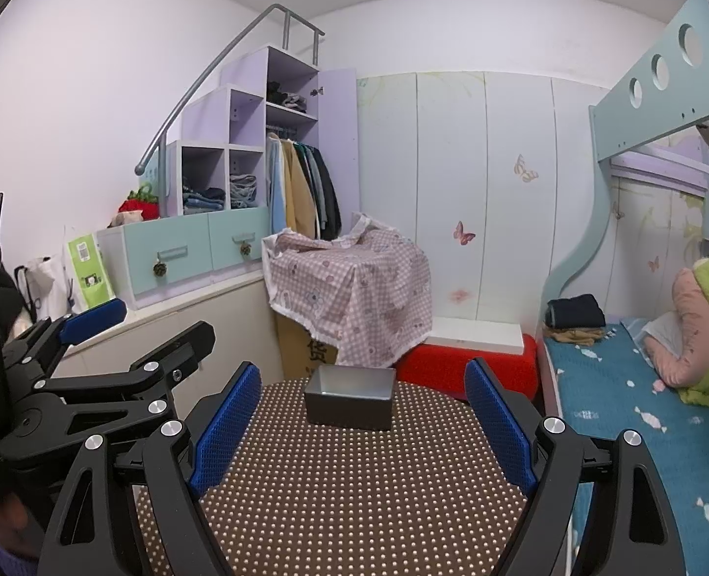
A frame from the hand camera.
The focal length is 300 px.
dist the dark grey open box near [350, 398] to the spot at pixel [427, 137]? About 1.572 metres apart.
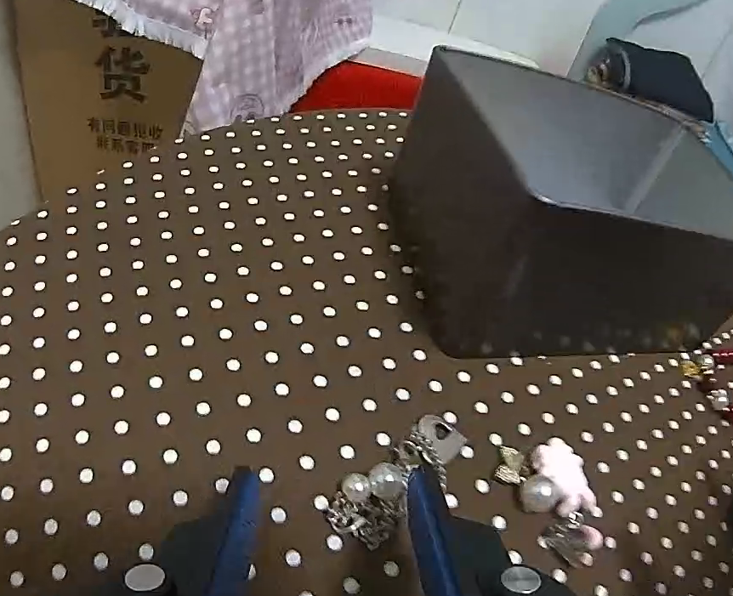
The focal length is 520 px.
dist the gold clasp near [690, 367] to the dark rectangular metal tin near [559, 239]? About 0.126 metres apart.
